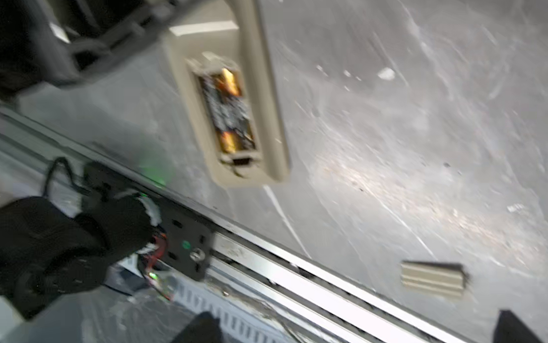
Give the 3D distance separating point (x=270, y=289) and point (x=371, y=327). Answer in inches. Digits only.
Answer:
4.5
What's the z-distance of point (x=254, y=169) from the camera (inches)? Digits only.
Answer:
7.9
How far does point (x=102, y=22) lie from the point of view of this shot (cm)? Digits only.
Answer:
15.7
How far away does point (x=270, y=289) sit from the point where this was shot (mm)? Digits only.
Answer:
388
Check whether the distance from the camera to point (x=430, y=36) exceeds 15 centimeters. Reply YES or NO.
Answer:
YES
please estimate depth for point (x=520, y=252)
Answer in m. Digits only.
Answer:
0.243
